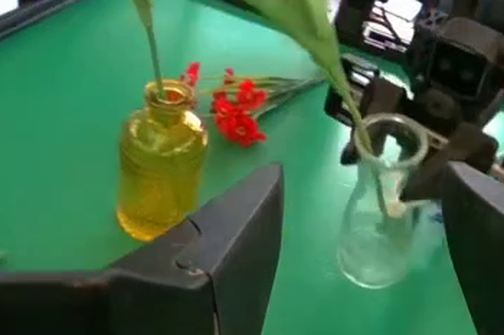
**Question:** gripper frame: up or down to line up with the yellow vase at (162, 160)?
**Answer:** Down

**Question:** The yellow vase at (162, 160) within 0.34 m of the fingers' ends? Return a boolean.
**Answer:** True

